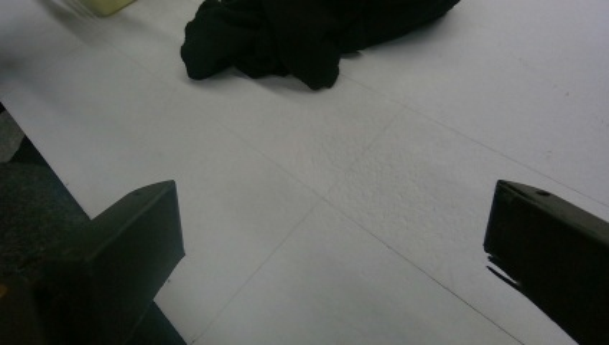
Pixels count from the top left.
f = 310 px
[INFO] depth to the point at <385, 141>: 21.1 centimeters
[INFO] the point at <588, 118> camera depth: 19.9 centimeters
[INFO] sensor-to-point at <566, 23> distance: 24.2 centimeters
[INFO] the point at <402, 150> to the point at <226, 140> dist: 12.5 centimeters
[INFO] the point at <226, 140> camera range: 23.0 centimeters
[INFO] the point at <402, 150> depth: 20.6 centimeters
[INFO] lens-to-point at <286, 71> distance: 25.5 centimeters
[INFO] the point at <451, 273> depth estimate: 16.3 centimeters
